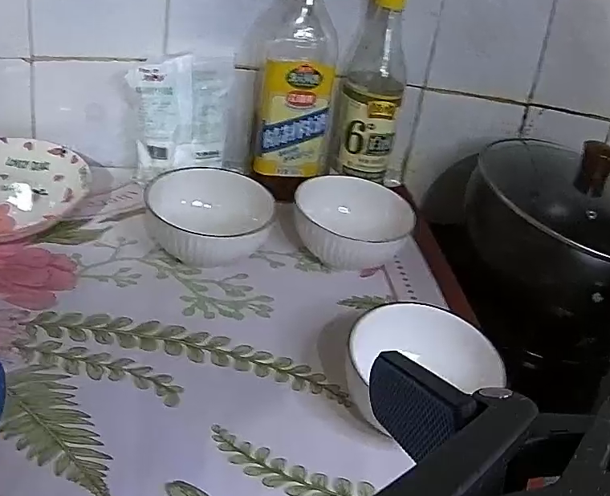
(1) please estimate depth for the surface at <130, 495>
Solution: 34.4 cm
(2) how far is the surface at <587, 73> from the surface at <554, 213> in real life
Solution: 29.9 cm
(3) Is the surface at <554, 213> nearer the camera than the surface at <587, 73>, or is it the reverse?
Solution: the surface at <554, 213>
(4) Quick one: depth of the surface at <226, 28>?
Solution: 61.2 cm
